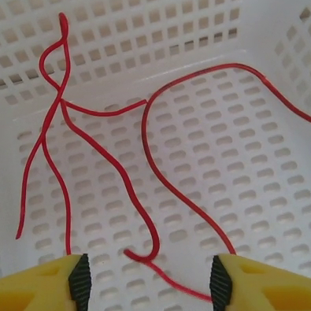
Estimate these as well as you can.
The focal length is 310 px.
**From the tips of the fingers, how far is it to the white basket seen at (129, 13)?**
5.6 inches

